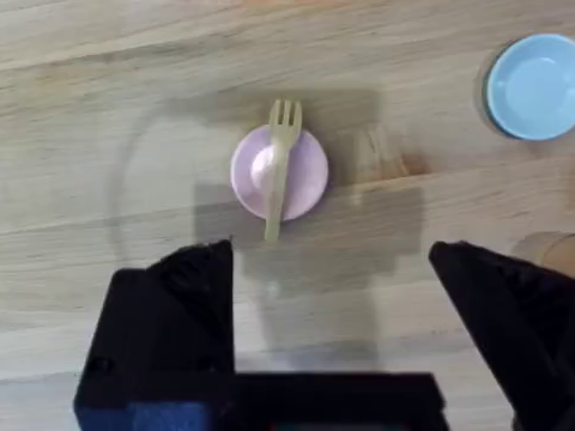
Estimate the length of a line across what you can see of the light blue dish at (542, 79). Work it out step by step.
Actual size ≈ 7.8 cm
Edge pixels: (541, 35), (541, 139)
Size in pixels = 139 − 35 = 104 px
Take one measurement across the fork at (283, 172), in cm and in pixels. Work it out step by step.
Actual size ≈ 9.3 cm
Edge pixels: (282, 216), (287, 100)
Size in pixels = √((287 − 282)² + (216 − 100)²) = 116 px
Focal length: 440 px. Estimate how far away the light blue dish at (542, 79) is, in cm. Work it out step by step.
Distance = focal length × actual size / size in pixels = 440 × 7.8 / 104 = 33.0 cm
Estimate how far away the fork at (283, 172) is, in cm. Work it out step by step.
Distance = focal length × actual size / size in pixels = 440 × 9.3 / 116 = 35.3 cm
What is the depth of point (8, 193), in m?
0.387
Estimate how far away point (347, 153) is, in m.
0.363
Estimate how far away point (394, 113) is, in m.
0.356
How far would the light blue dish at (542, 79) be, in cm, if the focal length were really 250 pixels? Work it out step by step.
Distance = focal length × actual size / size in pixels = 250 × 7.8 / 104 = 18.8 cm
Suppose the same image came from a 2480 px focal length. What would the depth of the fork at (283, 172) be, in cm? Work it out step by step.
Distance = focal length × actual size / size in pixels = 2480 × 9.3 / 116 = 198.8 cm
